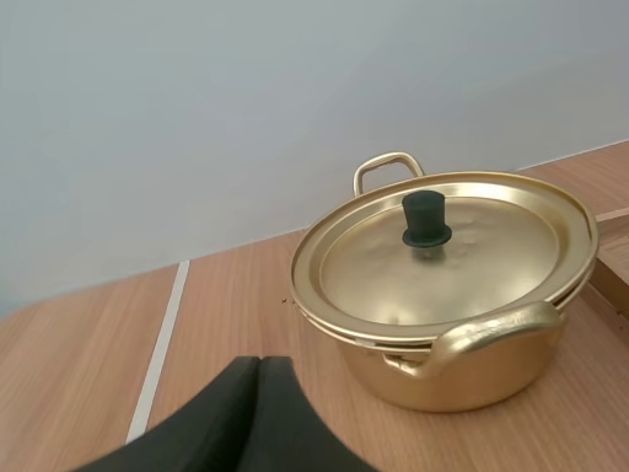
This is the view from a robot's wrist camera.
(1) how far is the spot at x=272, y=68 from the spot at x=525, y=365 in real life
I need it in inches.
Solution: 12.1 inches
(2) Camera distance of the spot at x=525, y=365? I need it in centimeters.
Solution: 23.2 centimeters
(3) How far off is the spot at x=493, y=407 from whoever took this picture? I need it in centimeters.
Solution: 25.3 centimeters
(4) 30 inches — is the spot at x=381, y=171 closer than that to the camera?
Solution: yep
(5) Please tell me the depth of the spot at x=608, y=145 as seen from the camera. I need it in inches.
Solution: 18.7 inches
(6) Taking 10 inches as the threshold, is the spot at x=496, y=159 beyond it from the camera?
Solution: yep
